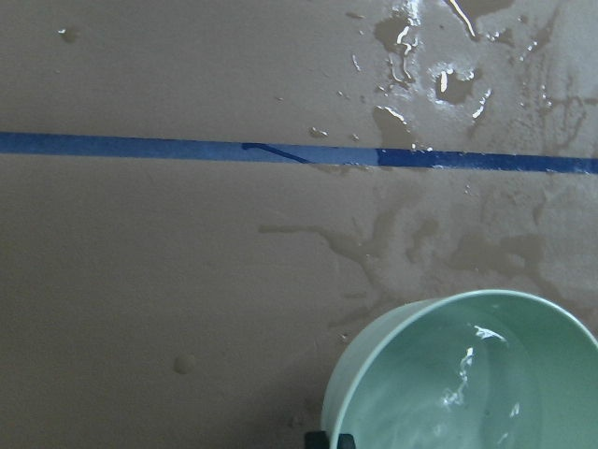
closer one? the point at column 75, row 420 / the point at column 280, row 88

The point at column 75, row 420

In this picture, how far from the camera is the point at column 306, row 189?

230 mm

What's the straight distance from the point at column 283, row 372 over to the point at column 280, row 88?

148 mm

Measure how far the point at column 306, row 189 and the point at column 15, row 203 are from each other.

137 mm

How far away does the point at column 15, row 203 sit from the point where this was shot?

196 mm

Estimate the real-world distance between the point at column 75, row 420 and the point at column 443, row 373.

170 mm

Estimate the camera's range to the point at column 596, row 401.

185 mm

